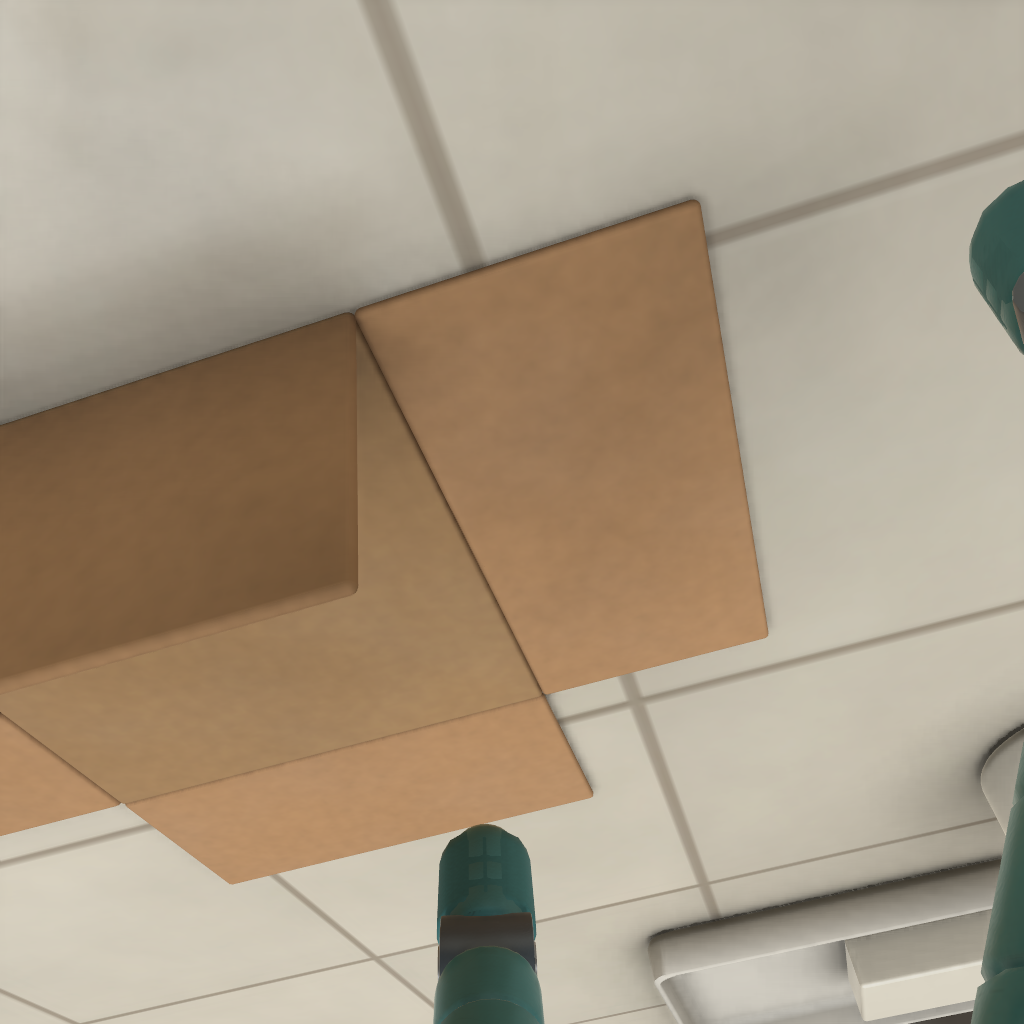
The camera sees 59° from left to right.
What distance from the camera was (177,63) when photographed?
142 millimetres

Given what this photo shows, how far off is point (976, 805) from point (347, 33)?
0.358m

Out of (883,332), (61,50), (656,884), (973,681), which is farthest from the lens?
(656,884)

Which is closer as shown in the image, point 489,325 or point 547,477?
point 489,325

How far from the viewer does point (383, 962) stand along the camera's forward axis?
1.349 feet

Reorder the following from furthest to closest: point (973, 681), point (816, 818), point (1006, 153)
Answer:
point (816, 818) → point (973, 681) → point (1006, 153)

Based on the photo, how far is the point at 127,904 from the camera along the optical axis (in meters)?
0.344

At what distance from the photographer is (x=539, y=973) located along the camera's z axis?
0.442 metres

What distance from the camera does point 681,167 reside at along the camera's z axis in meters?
0.162

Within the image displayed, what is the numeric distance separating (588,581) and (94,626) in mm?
127

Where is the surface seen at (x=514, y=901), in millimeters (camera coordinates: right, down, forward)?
(0, 71, 164)

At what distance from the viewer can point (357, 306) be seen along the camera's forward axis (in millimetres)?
175

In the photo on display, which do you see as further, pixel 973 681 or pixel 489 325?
pixel 973 681

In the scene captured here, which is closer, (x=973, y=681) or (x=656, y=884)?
(x=973, y=681)

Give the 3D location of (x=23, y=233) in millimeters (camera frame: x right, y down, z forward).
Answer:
(-85, -49, 158)

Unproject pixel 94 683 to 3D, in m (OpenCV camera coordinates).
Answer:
(-0.112, 0.046, 0.243)

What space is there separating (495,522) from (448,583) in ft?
0.079

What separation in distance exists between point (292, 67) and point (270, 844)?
0.848ft

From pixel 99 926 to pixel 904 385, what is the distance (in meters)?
0.348

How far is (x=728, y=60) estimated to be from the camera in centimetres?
15.0

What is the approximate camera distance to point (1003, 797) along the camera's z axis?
319 mm

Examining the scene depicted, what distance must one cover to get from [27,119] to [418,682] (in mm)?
167

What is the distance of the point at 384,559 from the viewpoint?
0.726ft
